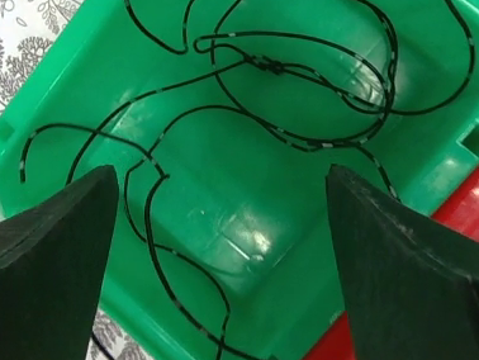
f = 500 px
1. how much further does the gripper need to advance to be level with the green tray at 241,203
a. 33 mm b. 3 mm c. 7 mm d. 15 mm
a.
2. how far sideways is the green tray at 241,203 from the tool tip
8 mm right
